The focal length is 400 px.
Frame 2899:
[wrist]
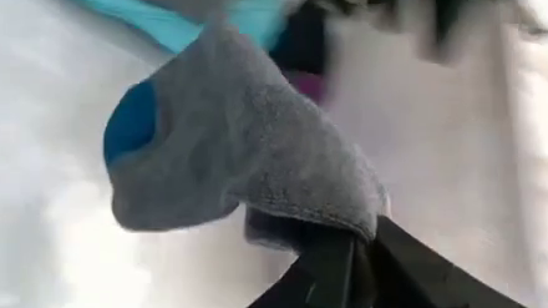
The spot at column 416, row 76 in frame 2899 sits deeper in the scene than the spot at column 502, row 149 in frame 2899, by 8.7cm.
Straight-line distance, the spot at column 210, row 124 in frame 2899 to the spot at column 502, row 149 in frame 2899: 17.6cm.
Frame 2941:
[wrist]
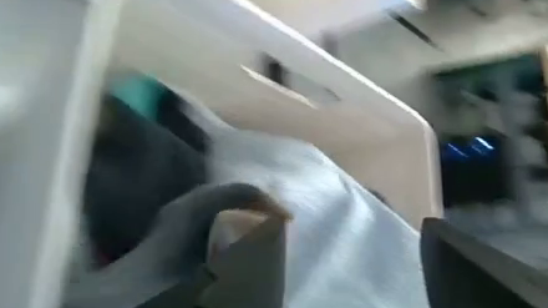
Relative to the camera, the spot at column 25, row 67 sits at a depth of 35.6cm.
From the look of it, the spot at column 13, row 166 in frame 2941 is 33.2cm from the camera.
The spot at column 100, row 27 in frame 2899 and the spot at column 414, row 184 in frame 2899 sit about 24.9cm from each other.
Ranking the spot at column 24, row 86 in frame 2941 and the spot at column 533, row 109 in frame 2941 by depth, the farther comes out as the spot at column 533, row 109 in frame 2941.
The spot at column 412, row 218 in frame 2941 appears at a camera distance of 35.2cm.
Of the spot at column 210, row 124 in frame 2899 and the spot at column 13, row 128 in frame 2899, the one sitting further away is the spot at column 13, row 128 in frame 2899.
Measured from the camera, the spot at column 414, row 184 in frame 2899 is 26.6cm away.
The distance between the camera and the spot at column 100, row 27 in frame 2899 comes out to 30.7cm.
